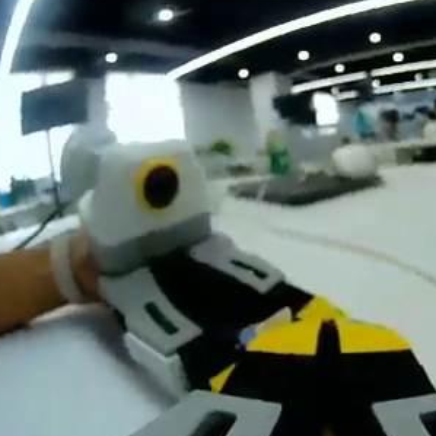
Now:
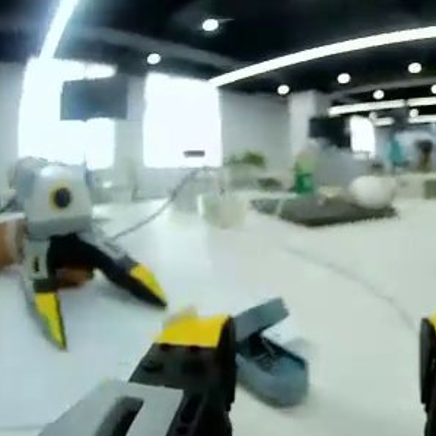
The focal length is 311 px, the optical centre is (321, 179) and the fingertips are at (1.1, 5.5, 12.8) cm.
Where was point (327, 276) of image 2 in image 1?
[331, 253]
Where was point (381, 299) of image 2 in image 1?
[404, 269]
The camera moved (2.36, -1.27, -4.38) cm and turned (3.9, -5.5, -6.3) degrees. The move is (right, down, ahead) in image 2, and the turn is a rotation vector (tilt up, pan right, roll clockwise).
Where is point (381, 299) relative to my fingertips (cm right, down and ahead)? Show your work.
In image 1: (404, 269)
Lens distortion: noticeable, but triangulation still works here
Without the rotation = (404, 269) rotated by (-3.9, 5.5, 6.3) degrees = (427, 306)
Parallax in x = 427 - 381 = 46 px
Pixels from centre = 427 - 321 = 106 px
Depth = (focal length * move right - pixels from centre * move ahead) / parallax = (311 * 2.36 - 106 * (-4.38)) / 46 = (733.96 - (-464.28)) / 46 = 1198.24 / 46 = 26.0 cm
Right of the camera ~ 5.4 cm
Down from the camera ~ 10.8 cm
From the fingertips = (right, down, depth) - fingertips = (5.4, 10.8, 26.0) - (1.1, 5.5, 12.8) = (4.3, 5.3, 13.2) cm
Between the fingers? no
